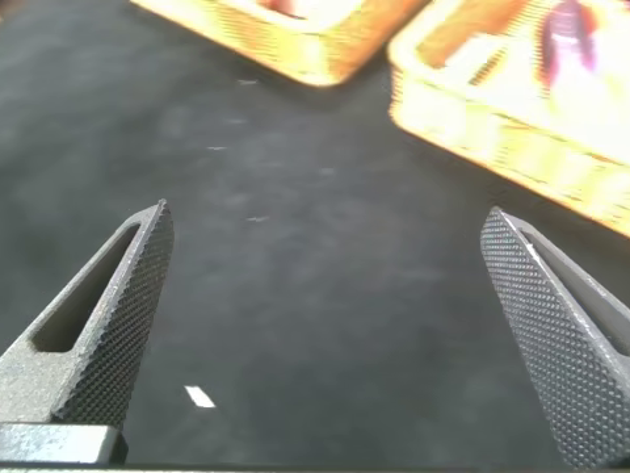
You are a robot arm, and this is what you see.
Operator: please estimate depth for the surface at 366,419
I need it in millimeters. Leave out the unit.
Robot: 267
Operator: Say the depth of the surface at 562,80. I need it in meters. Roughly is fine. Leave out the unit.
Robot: 0.32
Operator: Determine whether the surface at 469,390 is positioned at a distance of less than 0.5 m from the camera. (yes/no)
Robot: yes
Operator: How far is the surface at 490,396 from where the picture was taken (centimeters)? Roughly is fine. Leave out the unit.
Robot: 26
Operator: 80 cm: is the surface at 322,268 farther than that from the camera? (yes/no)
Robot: no
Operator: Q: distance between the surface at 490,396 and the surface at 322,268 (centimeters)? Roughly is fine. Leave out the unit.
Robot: 14
